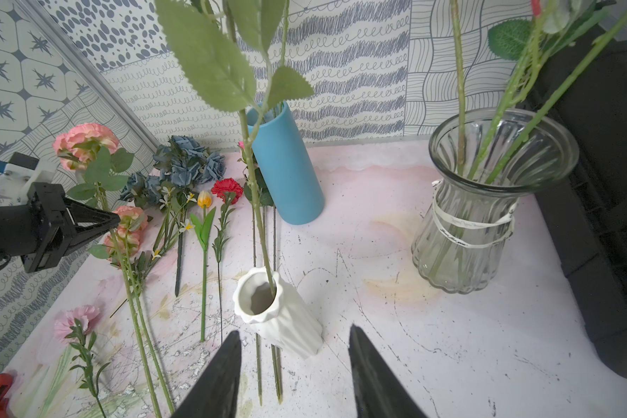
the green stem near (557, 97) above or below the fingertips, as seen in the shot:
above
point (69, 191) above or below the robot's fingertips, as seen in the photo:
above
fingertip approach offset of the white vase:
9.9 cm
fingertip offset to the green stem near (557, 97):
right 21.1 cm / up 7.6 cm / forward 14.4 cm
